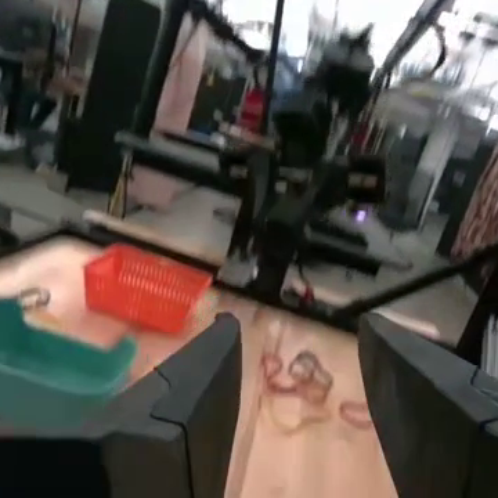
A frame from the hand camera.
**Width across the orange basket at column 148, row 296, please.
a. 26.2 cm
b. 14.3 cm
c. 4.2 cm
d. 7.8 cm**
b

